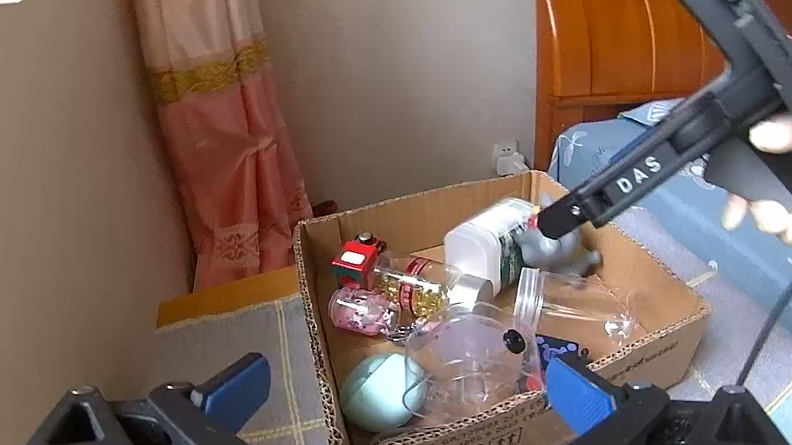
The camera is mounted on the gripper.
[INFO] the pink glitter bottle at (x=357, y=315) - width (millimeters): 33
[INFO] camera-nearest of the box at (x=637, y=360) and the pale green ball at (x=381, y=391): box
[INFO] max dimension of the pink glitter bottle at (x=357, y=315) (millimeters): 54
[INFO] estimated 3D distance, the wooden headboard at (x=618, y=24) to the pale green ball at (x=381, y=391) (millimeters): 1156
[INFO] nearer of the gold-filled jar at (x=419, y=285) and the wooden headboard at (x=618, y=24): gold-filled jar
